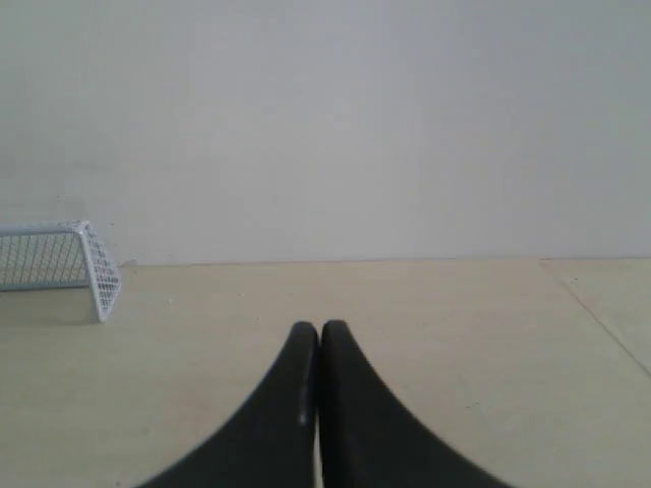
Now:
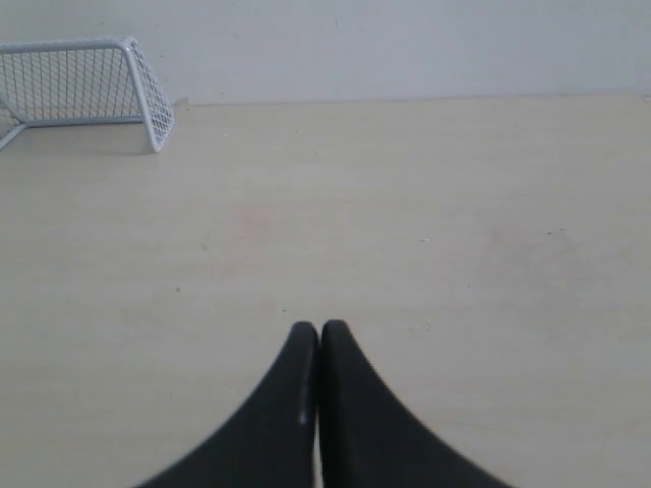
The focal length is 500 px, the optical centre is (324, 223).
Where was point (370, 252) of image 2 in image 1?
hidden
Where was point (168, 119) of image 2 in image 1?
[115, 286]
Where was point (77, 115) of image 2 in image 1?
[25, 281]
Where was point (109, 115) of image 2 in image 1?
[56, 280]
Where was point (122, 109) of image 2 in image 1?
[70, 274]
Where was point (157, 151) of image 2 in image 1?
[102, 321]
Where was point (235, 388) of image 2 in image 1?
out of view
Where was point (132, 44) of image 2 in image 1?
[86, 227]
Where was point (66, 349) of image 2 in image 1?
out of view
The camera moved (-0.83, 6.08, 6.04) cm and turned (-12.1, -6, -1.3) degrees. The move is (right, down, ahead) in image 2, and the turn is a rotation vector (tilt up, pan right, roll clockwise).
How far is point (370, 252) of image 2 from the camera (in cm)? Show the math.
Same point in image 1: hidden, so can't triangulate
Depth by eye ~ 41.5 cm
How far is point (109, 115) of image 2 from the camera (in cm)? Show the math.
Same point in image 1: (56, 280)
Lens distortion: small
With the camera's turn undone = (56, 280) rotated by (12.1, 6, 1.3) degrees = (120, 168)
Disparity in y = 168 - 115 = 53 px
Pixels from centre = 168 - 223 = -55 px
Depth = (focal length * move down - pixels from centre * move ahead) / disparity = (500 * 6.08 - (-55) * 6.04) / 53 = (3040 - (-332.2)) / 53 = 3372.2 / 53 = 63.6 cm
